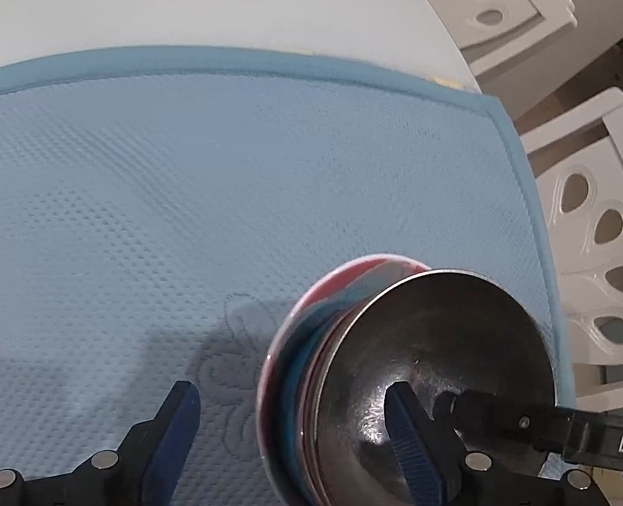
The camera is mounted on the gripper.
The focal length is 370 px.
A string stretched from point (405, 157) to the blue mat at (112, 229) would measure 19.7 cm.
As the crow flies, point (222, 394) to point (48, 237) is 12.3 cm.
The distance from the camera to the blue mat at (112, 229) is 17.1 cm.
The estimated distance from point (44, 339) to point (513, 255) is 32.4 cm.
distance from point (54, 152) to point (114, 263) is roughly 8.2 cm
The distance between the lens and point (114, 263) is 16.6 cm.
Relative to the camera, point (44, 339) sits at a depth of 14.2 cm.
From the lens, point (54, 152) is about 17.0 cm away.
